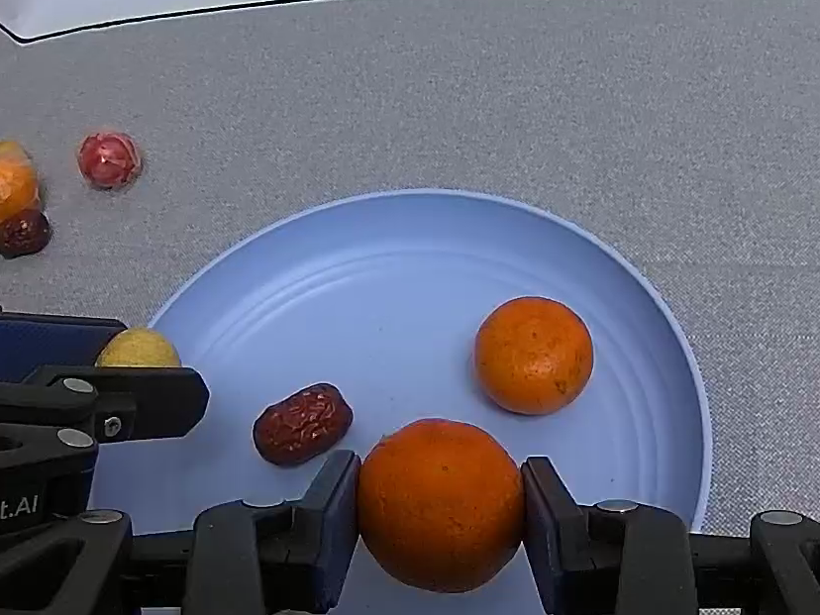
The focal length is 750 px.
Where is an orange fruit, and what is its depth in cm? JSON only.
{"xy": [440, 503], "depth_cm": 12.7}
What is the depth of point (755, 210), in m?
0.287
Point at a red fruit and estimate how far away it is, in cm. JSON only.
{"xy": [110, 159], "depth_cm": 34.3}
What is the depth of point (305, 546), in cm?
10.1
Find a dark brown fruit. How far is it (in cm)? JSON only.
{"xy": [313, 419], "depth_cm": 23.8}
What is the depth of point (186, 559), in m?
0.089
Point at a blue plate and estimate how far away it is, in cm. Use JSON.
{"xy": [374, 293], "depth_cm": 28.1}
